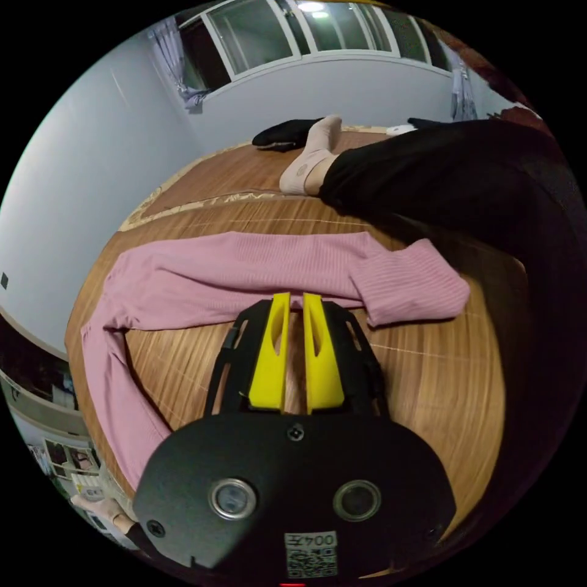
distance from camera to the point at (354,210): 29.8 cm
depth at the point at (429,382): 13.9 cm
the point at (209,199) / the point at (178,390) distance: 52.6 cm
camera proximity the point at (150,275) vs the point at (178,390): the point at (178,390)
